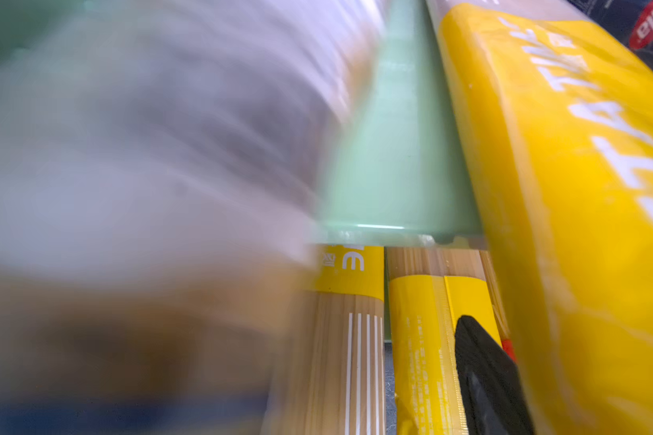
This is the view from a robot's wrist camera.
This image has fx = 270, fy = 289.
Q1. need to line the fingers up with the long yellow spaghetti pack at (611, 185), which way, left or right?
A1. Right

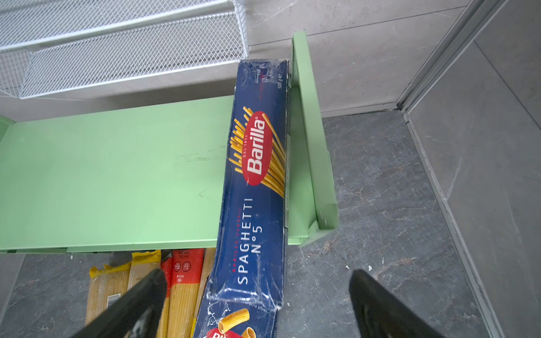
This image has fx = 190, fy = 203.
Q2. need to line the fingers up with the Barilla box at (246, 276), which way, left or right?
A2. Left

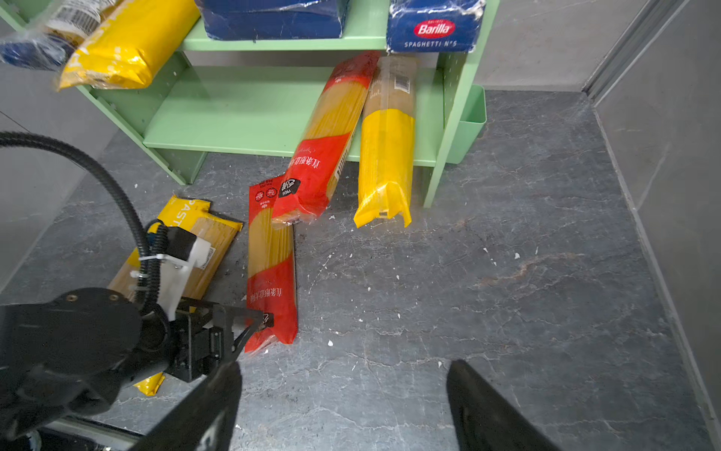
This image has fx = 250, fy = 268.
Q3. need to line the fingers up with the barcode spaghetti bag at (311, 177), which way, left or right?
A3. Left

